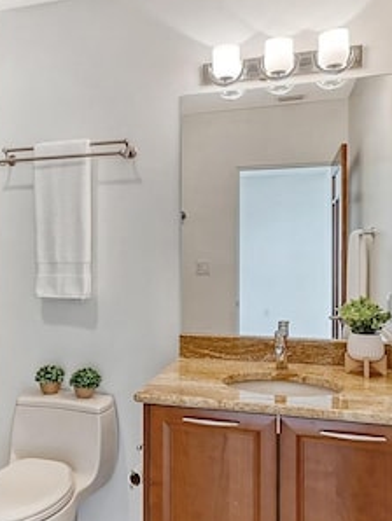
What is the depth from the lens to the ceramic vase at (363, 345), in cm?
182.2
